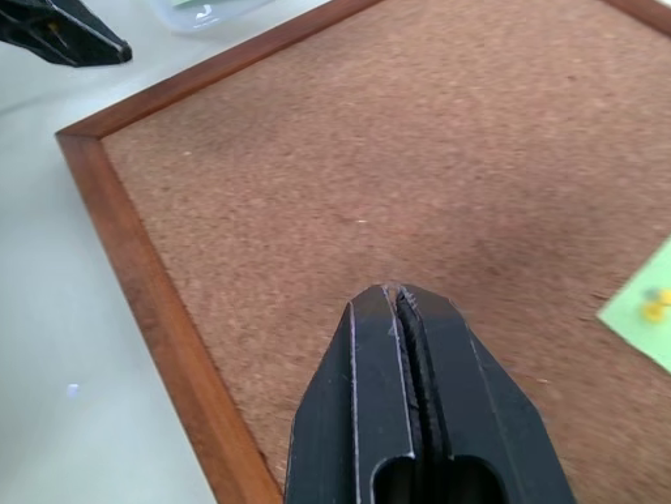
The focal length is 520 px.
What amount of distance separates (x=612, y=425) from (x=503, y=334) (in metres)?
0.044

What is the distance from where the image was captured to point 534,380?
6.65 inches

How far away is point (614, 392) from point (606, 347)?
1.6cm

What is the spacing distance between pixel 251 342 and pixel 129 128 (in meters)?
0.140

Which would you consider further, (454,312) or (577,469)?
(577,469)

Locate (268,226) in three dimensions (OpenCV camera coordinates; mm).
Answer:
(-28, -11, 219)

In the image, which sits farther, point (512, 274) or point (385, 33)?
point (385, 33)

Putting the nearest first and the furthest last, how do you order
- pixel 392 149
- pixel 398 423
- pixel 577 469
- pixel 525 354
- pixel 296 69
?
pixel 398 423, pixel 577 469, pixel 525 354, pixel 392 149, pixel 296 69

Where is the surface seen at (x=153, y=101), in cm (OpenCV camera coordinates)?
(-9.2, -7.6, 26.6)

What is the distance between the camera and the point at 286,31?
284mm

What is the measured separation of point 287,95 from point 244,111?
0.075 feet

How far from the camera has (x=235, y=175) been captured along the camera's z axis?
0.237 meters

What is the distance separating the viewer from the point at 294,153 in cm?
24.0

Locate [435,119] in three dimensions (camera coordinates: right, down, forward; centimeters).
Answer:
(4.7, -6.2, 24.1)

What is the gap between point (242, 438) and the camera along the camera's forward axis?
170 mm

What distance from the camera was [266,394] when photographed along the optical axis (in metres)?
0.178

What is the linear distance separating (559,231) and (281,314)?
0.112 m

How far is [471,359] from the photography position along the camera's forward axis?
0.070m

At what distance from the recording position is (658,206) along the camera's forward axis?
7.83 inches

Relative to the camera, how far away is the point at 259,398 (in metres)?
0.178

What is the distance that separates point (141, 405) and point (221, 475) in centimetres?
4.5

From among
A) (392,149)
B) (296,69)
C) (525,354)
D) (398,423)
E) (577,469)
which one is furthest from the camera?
(296,69)

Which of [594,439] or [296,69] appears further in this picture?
[296,69]
